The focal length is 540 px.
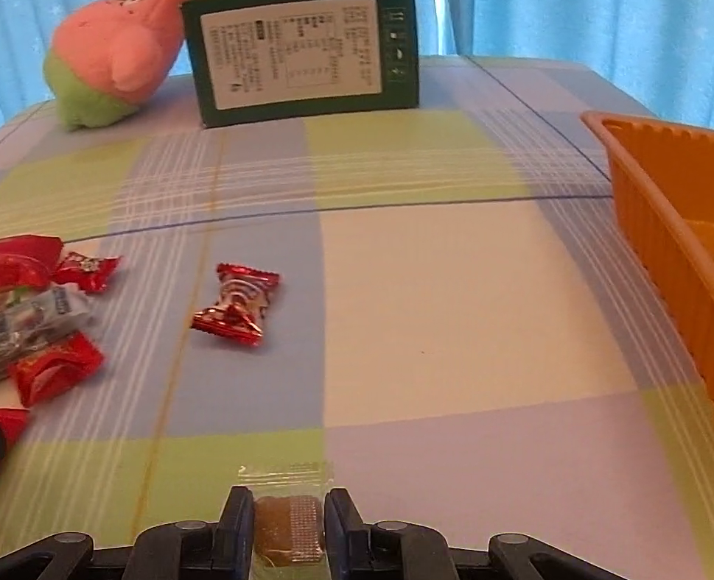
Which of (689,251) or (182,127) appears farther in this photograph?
(182,127)

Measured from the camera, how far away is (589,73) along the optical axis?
0.644 meters

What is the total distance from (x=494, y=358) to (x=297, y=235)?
146 mm

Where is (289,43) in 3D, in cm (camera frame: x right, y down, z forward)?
(-5.3, -22.1, 45.7)

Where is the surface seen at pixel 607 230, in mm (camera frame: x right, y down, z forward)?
(166, -43, 340)

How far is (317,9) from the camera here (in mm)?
442

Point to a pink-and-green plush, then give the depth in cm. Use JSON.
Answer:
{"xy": [113, 59], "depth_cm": 47.2}

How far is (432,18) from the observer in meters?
0.692

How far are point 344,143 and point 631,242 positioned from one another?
0.236 meters

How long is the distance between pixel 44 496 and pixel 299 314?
0.150 meters

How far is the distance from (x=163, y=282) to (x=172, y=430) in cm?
11.2

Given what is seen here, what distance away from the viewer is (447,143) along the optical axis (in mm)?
441

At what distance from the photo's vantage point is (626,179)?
0.289m

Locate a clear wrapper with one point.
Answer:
(287,527)

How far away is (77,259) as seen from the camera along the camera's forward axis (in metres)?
0.296

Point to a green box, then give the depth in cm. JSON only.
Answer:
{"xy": [305, 53], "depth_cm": 46.4}

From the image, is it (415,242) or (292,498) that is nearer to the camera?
(292,498)

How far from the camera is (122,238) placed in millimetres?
348

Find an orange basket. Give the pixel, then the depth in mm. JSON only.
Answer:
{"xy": [680, 272], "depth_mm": 236}

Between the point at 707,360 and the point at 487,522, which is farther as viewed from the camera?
the point at 707,360

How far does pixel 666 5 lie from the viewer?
638mm
